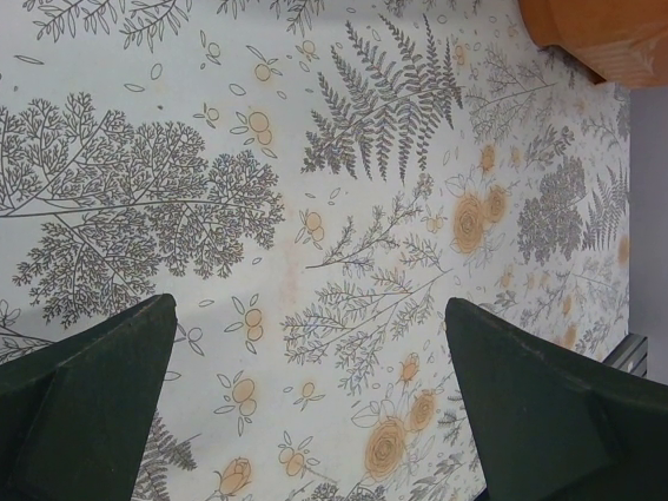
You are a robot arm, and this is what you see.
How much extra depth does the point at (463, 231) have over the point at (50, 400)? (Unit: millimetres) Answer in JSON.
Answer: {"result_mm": 271}
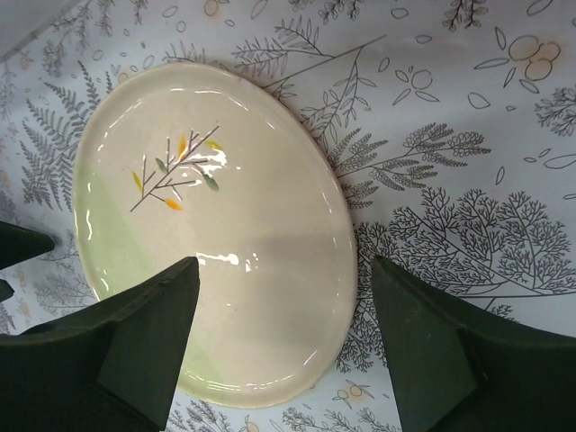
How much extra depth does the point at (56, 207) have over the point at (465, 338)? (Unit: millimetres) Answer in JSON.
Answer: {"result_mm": 215}
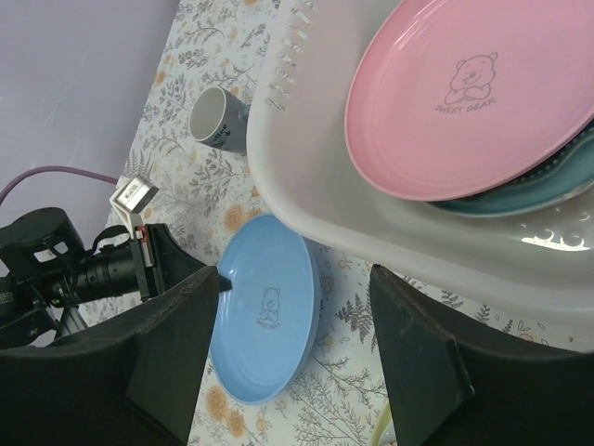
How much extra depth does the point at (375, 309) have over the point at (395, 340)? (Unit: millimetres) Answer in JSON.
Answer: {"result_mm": 30}
